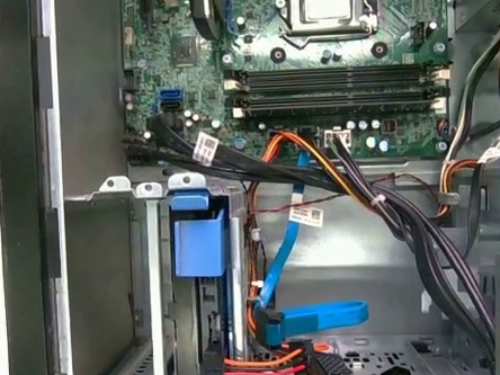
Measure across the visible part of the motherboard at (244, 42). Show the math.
Actual size ≈ 24.6 cm
Endpoints: (124, 42), (448, 42)
Size in pixels = 448 - 124 = 324 px
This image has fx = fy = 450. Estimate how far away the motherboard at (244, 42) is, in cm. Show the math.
Distance = focal length · actual size / size in pixels = 450 · 24.6 / 324 = 34.2 cm
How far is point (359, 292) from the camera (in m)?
0.362
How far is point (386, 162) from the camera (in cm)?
34.7
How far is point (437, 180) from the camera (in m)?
0.339
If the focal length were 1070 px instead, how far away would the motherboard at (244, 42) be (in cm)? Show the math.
Distance = focal length · actual size / size in pixels = 1070 · 24.6 / 324 = 81.2 cm
